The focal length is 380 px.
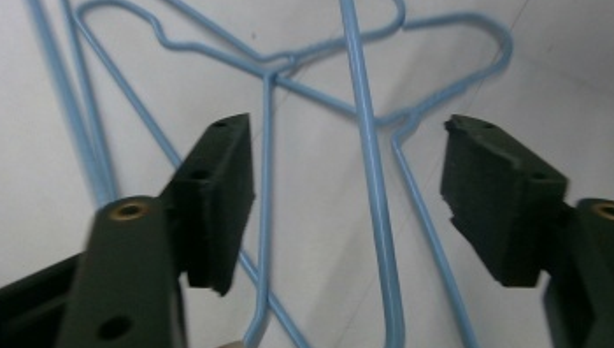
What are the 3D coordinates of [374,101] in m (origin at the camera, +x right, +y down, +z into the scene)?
(0.038, -0.041, 0.213)

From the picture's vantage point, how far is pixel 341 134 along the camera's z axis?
20.7 cm

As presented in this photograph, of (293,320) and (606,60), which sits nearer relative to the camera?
(293,320)

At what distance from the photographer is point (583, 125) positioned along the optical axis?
19.5 cm

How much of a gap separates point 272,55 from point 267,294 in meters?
0.139

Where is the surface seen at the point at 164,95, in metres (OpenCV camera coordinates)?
(-0.083, -0.046, 0.227)

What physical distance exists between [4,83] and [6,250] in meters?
0.108

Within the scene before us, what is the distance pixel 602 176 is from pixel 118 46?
28.6cm

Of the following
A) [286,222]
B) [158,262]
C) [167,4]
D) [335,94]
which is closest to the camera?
[158,262]

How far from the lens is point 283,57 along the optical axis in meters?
0.230

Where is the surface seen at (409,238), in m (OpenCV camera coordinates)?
(0.050, 0.031, 0.182)

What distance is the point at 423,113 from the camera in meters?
0.207

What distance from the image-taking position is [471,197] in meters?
0.099

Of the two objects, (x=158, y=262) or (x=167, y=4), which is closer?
(x=158, y=262)

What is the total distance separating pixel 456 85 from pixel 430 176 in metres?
0.058

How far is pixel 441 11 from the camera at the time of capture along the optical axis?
234 millimetres

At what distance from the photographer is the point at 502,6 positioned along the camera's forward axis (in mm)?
231

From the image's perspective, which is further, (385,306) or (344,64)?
(344,64)

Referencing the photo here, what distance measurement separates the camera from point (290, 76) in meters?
0.224

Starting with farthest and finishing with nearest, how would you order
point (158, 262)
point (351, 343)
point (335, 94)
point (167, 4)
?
1. point (167, 4)
2. point (335, 94)
3. point (351, 343)
4. point (158, 262)

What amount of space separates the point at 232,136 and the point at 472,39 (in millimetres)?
187

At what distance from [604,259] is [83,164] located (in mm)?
231

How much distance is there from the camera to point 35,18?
0.854ft
